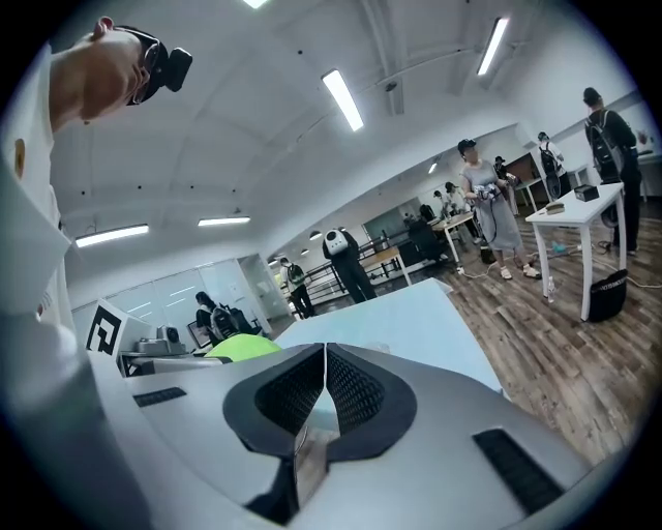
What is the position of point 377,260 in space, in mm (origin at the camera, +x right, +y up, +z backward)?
(790, 91, -2530)

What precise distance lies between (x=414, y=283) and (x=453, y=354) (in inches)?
97.39

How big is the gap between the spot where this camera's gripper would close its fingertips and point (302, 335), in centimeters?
97.3

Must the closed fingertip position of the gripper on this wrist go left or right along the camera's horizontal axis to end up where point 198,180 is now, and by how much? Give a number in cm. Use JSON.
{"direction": "left", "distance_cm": 245.3}

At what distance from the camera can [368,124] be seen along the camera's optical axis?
266.3 cm

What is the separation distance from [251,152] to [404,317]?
3.42 meters

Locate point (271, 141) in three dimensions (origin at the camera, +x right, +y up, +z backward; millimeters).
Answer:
(-1069, 2304, -2346)

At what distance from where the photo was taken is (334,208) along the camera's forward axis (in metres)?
3.44

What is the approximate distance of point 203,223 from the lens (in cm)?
225.9

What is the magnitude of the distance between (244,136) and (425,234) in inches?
141.14

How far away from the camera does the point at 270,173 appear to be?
309.8cm

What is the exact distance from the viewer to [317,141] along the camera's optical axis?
274.6 cm

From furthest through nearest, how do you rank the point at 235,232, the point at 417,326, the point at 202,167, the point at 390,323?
the point at 235,232 → the point at 202,167 → the point at 390,323 → the point at 417,326

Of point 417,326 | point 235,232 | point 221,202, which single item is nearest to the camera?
point 417,326

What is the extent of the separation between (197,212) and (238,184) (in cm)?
113.7

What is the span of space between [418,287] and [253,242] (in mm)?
4490

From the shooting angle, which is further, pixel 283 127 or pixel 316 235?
pixel 316 235

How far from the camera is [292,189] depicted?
3717mm

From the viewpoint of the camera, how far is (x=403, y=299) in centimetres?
79.3

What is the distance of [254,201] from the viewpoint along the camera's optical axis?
12.274ft

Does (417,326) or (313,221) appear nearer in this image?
(417,326)

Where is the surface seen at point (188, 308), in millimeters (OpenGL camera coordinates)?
(-2798, -859, -2435)

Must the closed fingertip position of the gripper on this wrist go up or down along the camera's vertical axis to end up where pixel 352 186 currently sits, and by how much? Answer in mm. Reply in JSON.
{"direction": "up", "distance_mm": 1780}

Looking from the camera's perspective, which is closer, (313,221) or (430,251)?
(430,251)

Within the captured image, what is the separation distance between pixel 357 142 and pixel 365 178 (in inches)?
34.39

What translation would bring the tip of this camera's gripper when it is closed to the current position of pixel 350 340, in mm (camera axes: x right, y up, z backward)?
(103, -289, -572)

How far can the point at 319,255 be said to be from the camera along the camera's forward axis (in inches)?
234.58
